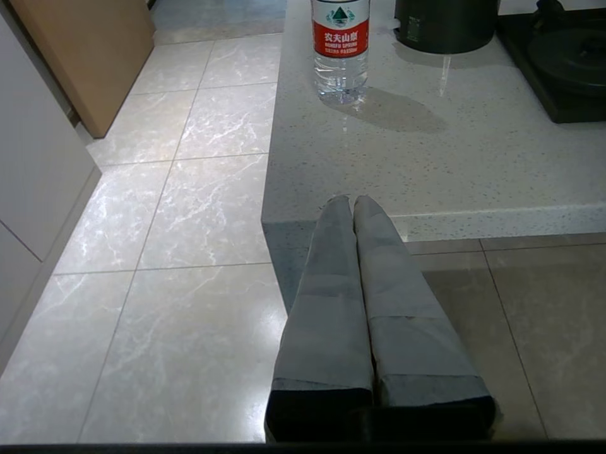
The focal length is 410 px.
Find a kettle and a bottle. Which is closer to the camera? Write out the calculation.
Kettle: at (445, 26), depth ≈ 53.3 cm
Bottle: at (342, 38), depth ≈ 42.9 cm
Compare the depths: 42.9 < 53.3
Closer to the camera: bottle
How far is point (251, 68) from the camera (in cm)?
235.1
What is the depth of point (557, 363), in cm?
110.2
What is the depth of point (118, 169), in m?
1.84
